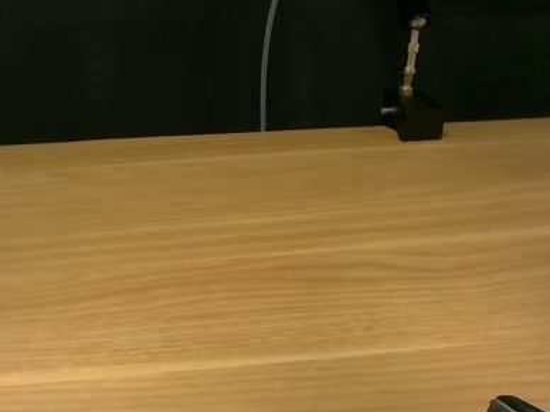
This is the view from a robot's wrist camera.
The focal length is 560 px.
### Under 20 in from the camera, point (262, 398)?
yes

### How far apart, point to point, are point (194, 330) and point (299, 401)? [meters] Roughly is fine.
My estimate is 0.08 m.

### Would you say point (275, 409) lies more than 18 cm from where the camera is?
yes

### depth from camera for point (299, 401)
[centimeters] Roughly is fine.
About 29 cm from the camera.

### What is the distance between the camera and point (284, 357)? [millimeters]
I'd say 315 mm.

